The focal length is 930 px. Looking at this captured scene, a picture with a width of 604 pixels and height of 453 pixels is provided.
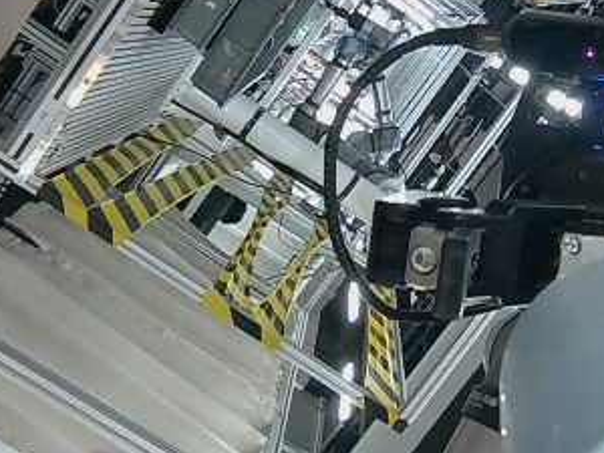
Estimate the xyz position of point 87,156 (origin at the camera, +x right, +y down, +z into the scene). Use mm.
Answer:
(-518, -174, 2391)

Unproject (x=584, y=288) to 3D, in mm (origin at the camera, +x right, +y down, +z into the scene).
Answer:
(54, 12, 175)

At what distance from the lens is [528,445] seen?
0.139m

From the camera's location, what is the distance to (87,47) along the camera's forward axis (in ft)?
5.911

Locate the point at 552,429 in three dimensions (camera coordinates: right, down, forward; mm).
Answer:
(36, 30, 132)

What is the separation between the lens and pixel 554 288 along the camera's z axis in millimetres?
190

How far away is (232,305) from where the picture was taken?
2.135 metres

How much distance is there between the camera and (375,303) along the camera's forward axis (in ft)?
0.952

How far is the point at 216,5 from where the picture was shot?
2.048 metres

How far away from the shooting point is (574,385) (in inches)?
5.40

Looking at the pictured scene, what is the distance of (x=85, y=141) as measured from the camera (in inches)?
87.41

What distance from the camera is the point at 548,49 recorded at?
1.150ft
